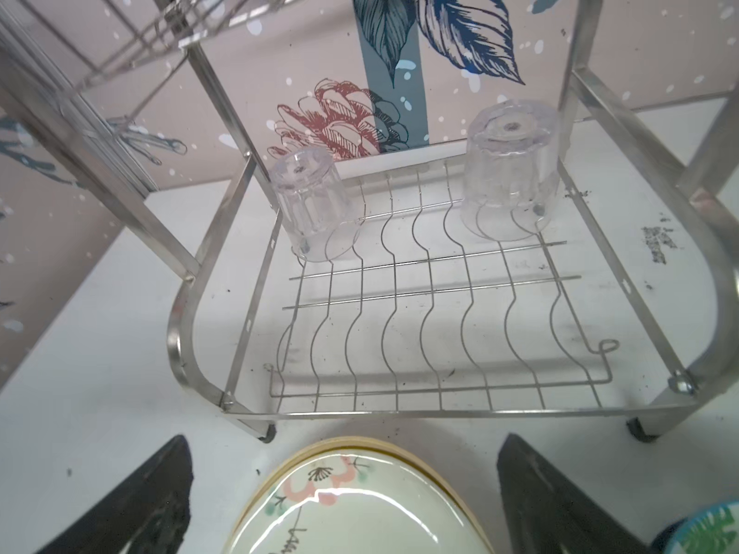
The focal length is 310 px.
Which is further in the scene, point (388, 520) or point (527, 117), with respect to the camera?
point (527, 117)

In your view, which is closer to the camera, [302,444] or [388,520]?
[388,520]

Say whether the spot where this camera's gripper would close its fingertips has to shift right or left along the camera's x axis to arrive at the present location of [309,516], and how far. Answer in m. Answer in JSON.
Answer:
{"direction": "left", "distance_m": 0.037}

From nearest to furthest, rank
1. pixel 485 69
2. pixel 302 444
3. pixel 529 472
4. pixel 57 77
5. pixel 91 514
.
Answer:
pixel 91 514 < pixel 529 472 < pixel 302 444 < pixel 485 69 < pixel 57 77

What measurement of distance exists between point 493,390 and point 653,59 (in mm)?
478

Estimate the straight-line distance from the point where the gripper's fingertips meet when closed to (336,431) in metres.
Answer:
0.212

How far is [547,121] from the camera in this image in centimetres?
25.6

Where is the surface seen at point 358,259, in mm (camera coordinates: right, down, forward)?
(-16, -21, 401)

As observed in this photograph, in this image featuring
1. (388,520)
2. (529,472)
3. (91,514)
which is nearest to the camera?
(91,514)

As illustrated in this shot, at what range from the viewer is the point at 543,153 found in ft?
0.842

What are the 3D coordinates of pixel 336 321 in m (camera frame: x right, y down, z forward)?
(-0.039, 0.047, 0.354)

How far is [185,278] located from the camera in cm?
22.6

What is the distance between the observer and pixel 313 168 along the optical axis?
30.4 centimetres

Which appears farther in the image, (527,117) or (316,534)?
(527,117)

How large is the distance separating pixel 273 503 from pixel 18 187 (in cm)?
65.1

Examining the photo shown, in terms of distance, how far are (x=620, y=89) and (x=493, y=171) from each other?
0.353 m

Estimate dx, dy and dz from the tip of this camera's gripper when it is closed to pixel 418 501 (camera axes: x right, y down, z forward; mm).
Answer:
(40, 93, 121)

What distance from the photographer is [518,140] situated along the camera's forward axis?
0.259m

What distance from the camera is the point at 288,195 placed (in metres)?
0.307

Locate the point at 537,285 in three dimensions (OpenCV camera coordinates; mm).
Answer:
(169, 8, 330)

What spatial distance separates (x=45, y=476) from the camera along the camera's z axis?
0.321 meters

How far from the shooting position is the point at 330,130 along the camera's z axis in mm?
556

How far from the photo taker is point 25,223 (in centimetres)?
48.7

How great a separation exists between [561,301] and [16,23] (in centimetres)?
86.9

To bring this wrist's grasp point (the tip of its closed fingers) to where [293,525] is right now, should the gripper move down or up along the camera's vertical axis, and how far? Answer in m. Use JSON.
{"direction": "down", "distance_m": 0.123}

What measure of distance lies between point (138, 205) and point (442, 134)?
18.93 inches

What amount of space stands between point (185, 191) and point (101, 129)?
19.1 cm
